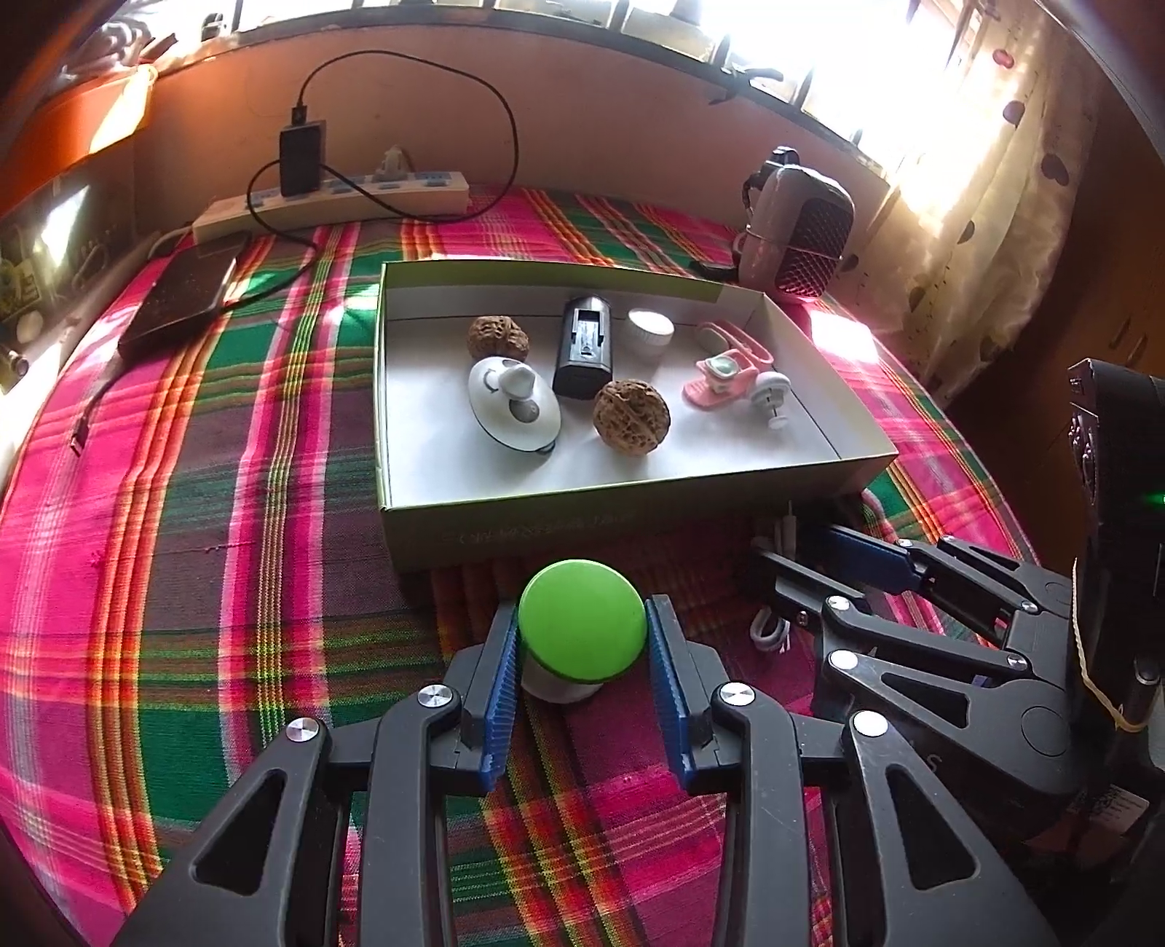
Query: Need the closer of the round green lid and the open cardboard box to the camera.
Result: round green lid
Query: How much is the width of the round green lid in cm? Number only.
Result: 3.2
